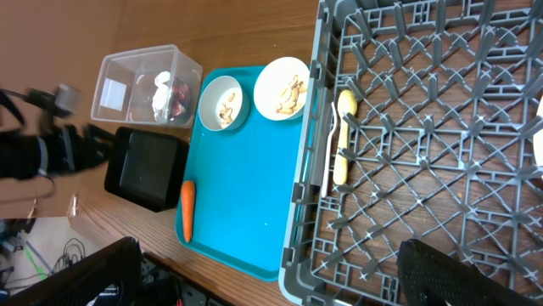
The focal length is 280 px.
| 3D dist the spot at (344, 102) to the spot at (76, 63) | 857 mm. |
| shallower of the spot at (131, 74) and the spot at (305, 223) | The spot at (305, 223). |
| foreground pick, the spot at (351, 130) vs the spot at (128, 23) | The spot at (351, 130). |
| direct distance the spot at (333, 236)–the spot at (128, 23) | 945 mm. |
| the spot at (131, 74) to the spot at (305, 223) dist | 709 mm. |
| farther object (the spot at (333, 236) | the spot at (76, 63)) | The spot at (76, 63). |
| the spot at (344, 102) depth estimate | 446 mm. |
